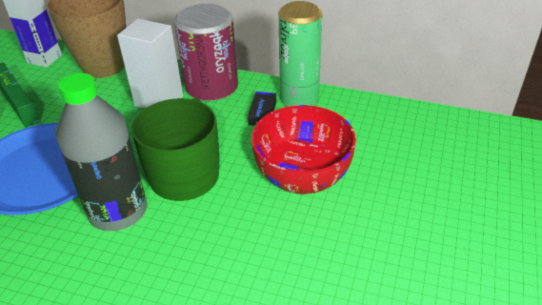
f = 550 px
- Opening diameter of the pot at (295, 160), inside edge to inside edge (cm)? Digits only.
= 11.2
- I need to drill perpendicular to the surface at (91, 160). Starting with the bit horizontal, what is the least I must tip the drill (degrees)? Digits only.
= 0
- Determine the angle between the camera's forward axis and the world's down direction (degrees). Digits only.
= 48
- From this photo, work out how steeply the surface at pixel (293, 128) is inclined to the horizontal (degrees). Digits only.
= 71
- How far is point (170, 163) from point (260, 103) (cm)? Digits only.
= 18.8
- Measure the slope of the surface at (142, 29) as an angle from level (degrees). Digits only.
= 0
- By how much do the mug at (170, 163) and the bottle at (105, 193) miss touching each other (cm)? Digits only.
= 0.7
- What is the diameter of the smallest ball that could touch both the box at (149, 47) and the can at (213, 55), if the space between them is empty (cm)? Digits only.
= 0.6
